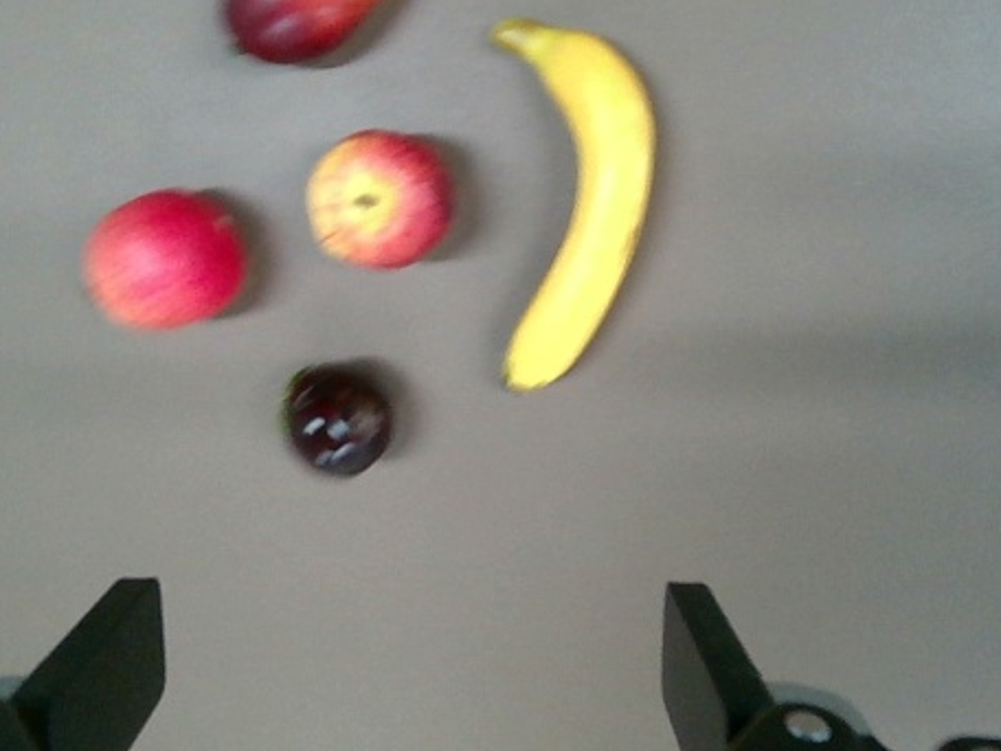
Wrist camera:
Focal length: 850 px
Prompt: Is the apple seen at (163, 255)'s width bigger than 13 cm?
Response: No

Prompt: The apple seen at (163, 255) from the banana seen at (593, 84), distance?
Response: 23.0 cm

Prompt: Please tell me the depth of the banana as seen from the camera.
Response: 40.9 cm

